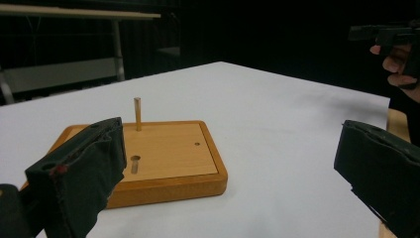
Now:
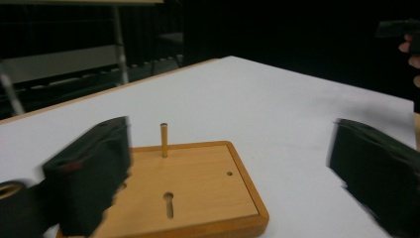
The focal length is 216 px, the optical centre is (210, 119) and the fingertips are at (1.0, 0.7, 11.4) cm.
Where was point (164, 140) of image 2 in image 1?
[137, 115]
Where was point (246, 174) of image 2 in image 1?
[212, 144]
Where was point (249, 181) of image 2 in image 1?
[214, 150]
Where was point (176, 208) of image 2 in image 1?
[141, 167]
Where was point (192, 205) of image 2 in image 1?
[156, 165]
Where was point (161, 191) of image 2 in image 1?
[130, 155]
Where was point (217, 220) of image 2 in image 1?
[177, 176]
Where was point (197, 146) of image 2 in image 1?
[171, 123]
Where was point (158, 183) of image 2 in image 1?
[128, 149]
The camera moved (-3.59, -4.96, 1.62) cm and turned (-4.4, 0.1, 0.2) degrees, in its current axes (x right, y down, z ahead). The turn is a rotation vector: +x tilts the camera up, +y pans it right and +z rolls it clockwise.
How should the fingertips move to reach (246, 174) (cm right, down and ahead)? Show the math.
Match in image 1: (212, 144)
Lens distortion: small
With the camera's turn undone = (212, 144) rotated by (4.4, -0.1, -0.2) degrees = (212, 127)
Shift in y = 127 − 174 = -47 px
Pixels from centre = 127 − 119 = 8 px
Depth = (focal length × move down − pixels from centre × move ahead) ÷ shift = (216 × (-4.96) − 8 × 1.62) ÷ (-47) = (-1071.36 − 12.96) ÷ (-47) = -1084.32 ÷ (-47) = 23.1 cm
Right of the camera = (x − centre x) × depth ÷ focal length = (246 − 210) × 23.1 ÷ 216 = 3.9 cm
Down from the camera = (y − centre y) × depth ÷ focal length = (174 − 119) × 23.1 ÷ 216 = 5.9 cm
From the fingertips = (right, down, depth) − fingertips = (3.9, 5.9, 23.1) − (1.0, 0.7, 11.4) = (2.9, 5.2, 11.7) cm
Would closing now pinch that exact spot? no
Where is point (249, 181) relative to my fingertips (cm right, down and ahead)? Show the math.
Match in image 1: (214, 150)
Lens distortion: small
With the camera's turn undone = (214, 150) rotated by (4.4, -0.1, -0.2) degrees = (214, 133)
Shift in y = 133 − 181 = -48 px
Pixels from centre = 133 − 119 = 14 px
Depth = (focal length × move down − pixels from centre × move ahead) ÷ shift = (216 × (-4.96) − 14 × 1.62) ÷ (-48) = (-1071.36 − 22.68) ÷ (-48) = -1094.04 ÷ (-48) = 22.8 cm
Right of the camera = (x − centre x) × depth ÷ focal length = (249 − 210) × 22.8 ÷ 216 = 4.1 cm
Down from the camera = (y − centre y) × depth ÷ focal length = (181 − 119) × 22.8 ÷ 216 = 6.5 cm
From the fingertips = (right, down, depth) − fingertips = (4.1, 6.5, 22.8) − (1.0, 0.7, 11.4) = (3.1, 5.8, 11.4) cm
Would closing now pinch that exact spot? no
